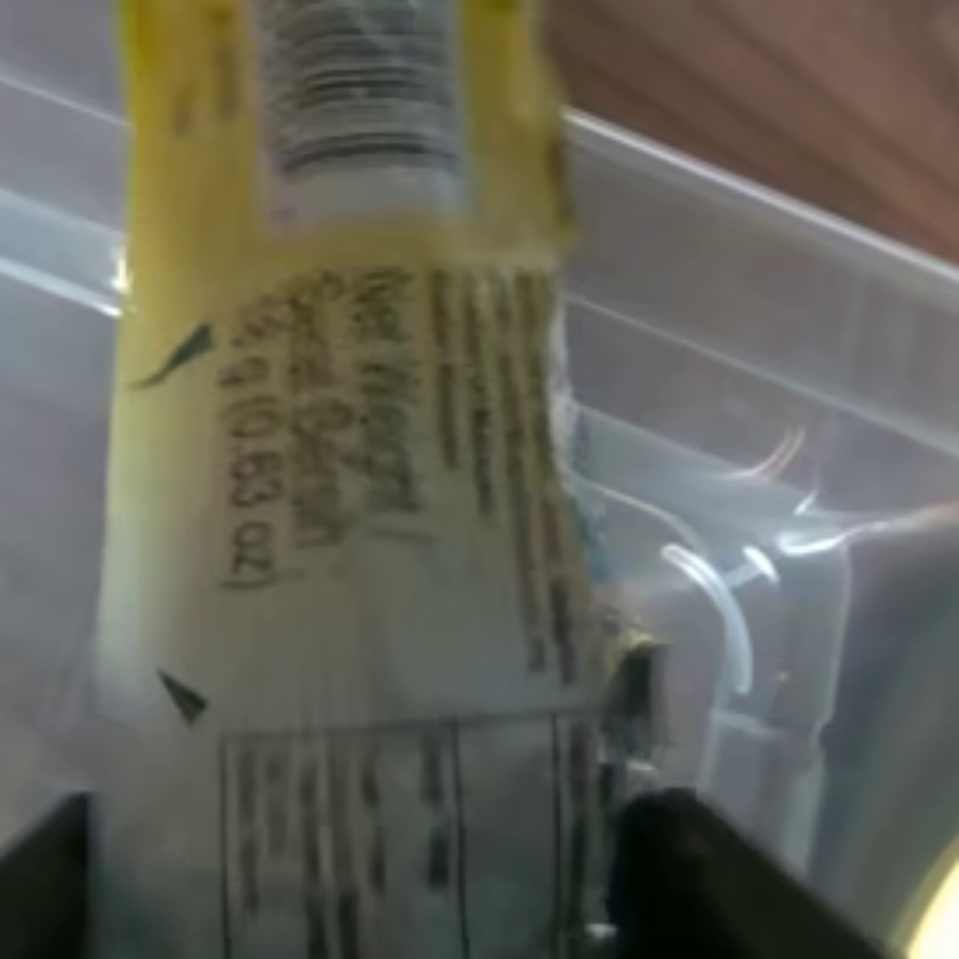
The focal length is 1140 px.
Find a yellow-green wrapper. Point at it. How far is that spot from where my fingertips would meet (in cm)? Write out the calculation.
Where the fingertips would meet: at (357, 852), depth: about 9.5 cm
Yellow-green wrapper: at (344, 344), depth: about 8.1 cm
Ahead = object depth - fingertip depth = 8.1 - 9.5 = -1.4 cm
Right of the fingertips: about -0.1 cm
Down from the fingertips: about -4.1 cm
Straight-line distance = sqrt(ahead^2 + right^2 + down^2) = sqrt((-1.4)^2 + (-0.1)^2 + (-4.1)^2) = 4.3 cm
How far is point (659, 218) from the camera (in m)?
0.246
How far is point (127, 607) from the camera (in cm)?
8.1
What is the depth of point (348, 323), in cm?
8.1
